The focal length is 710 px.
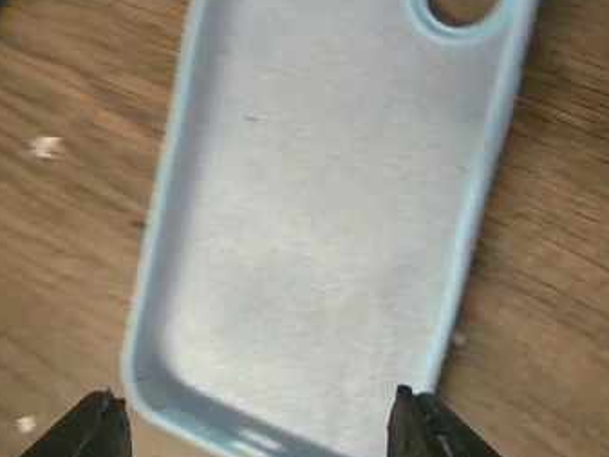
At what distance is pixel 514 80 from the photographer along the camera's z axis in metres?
0.146

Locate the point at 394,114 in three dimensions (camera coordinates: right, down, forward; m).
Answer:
(0.020, -0.026, 0.160)

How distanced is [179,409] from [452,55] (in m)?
0.111

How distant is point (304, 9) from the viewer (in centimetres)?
16.6

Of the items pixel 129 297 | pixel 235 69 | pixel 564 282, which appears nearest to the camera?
pixel 564 282

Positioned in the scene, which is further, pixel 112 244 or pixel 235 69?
pixel 112 244

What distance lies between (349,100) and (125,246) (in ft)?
0.250

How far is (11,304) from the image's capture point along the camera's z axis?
21.3 centimetres

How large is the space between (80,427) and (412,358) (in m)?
0.096

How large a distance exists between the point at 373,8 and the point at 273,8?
0.025m

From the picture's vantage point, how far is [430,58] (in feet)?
0.513

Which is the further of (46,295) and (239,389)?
(46,295)

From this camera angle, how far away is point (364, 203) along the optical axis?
0.165m

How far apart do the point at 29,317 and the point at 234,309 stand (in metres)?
0.072

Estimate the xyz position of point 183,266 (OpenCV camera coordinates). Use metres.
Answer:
(-0.032, 0.010, 0.184)

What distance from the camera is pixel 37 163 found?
204 millimetres

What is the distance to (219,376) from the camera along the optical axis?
18.3 centimetres

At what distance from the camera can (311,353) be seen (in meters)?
0.173

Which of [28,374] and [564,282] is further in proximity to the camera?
[28,374]

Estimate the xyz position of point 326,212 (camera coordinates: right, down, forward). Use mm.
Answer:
(5, -4, 168)

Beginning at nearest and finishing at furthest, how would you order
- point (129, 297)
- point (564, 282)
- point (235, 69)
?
point (564, 282) < point (235, 69) < point (129, 297)

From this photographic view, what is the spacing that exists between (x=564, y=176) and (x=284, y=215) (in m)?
0.063

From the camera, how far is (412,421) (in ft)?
0.296
